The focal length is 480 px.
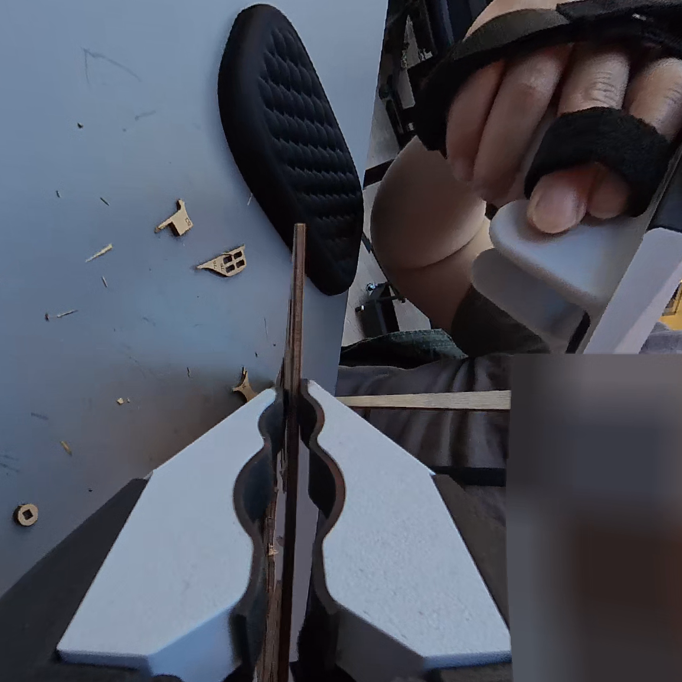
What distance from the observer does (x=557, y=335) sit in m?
0.19

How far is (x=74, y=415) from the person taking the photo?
0.17 metres

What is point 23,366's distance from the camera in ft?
0.52

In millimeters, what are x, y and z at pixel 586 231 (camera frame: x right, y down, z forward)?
(80, -33, 178)

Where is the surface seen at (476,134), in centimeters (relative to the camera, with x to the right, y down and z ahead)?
(5.1, -7.6, 21.3)

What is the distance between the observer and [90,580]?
2.57 inches

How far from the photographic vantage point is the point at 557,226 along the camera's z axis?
0.17 m

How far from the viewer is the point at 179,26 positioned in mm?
271

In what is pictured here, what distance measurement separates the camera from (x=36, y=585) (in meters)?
0.06

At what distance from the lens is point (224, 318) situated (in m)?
0.27

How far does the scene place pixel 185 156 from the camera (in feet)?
0.86

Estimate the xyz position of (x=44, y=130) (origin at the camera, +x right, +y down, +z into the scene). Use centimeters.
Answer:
(-11.2, -7.5, 18.5)
